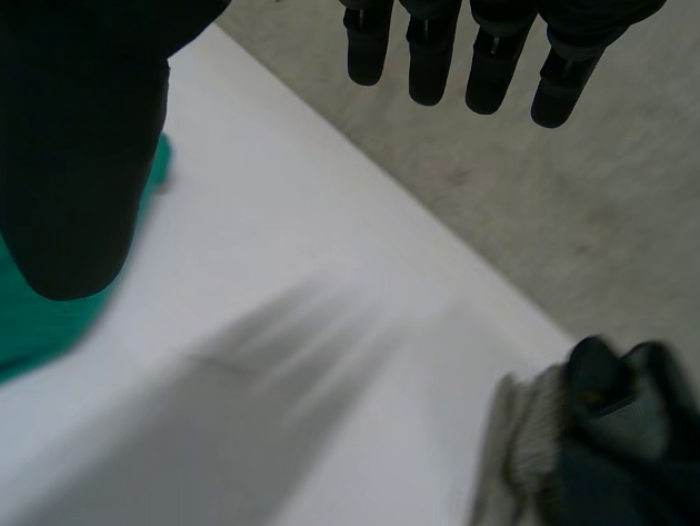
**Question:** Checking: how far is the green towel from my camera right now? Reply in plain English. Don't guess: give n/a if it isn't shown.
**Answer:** Relative to the camera, the green towel sits at a depth of 20.8cm.

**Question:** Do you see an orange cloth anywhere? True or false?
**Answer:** false

